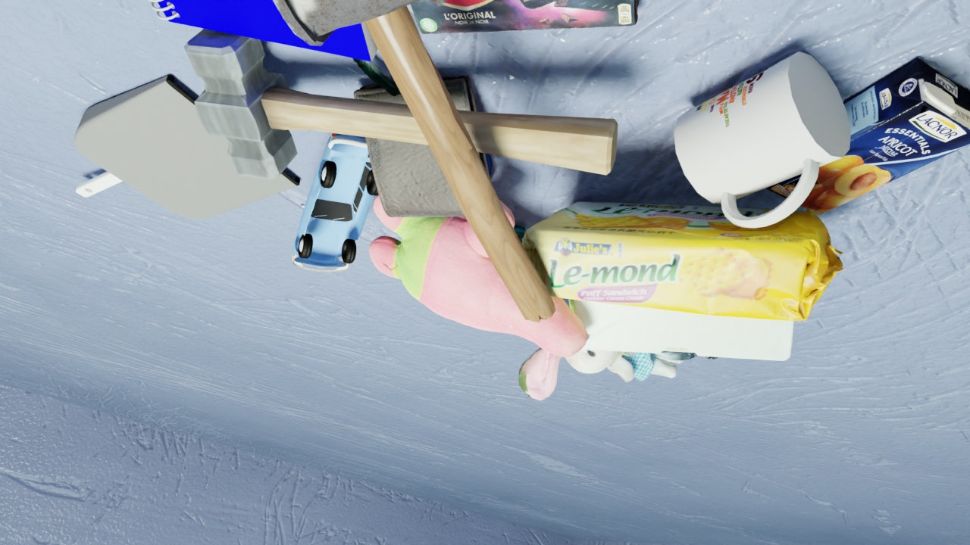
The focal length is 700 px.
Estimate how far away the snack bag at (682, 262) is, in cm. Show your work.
Edges: (526, 252), (842, 268)
Actual size across the view ≈ 25.8 cm
Size in the image = √((842 - 526)² + (268 - 252)²) = 316 px
Distance = focal length × actual size / size in the image = 700 × 25.8 / 316 = 57.2 cm
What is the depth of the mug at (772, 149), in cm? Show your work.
Edges: (690, 183), (843, 101)
Actual size across the view ≈ 12.1 cm
Size in the image = √((843 - 690)² + (183 - 101)²) = 174 px
Distance = focal length × actual size / size in the image = 700 × 12.1 / 174 = 48.7 cm
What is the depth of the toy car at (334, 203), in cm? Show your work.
Edges: (361, 137), (316, 270)
Actual size across the view ≈ 13.1 cm
Size in the image = √((361 - 316)² + (270 - 137)²) = 140 px
Distance = focal length × actual size / size in the image = 700 × 13.1 / 140 = 65.5 cm
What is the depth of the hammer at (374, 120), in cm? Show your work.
Edges: (193, 71), (617, 142)
Actual size across the view ≈ 31.8 cm
Size in the image = √((617 - 193)² + (142 - 71)²) = 430 px
Distance = focal length × actual size / size in the image = 700 × 31.8 / 430 = 51.8 cm
